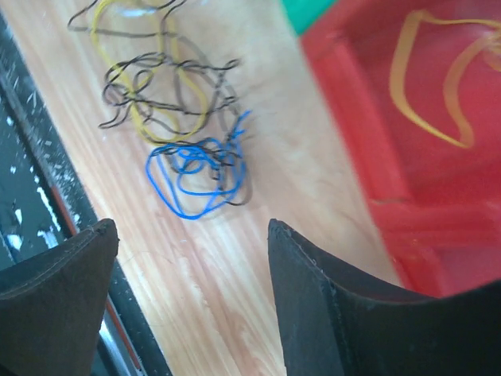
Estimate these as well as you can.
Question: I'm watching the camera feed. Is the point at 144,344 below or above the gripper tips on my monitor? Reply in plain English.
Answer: The point at 144,344 appears below the gripper tips in the 2D image.

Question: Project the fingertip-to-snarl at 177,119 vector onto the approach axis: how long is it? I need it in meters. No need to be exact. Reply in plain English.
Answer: That'd be 0.12 m.

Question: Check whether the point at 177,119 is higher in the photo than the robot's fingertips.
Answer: Yes.

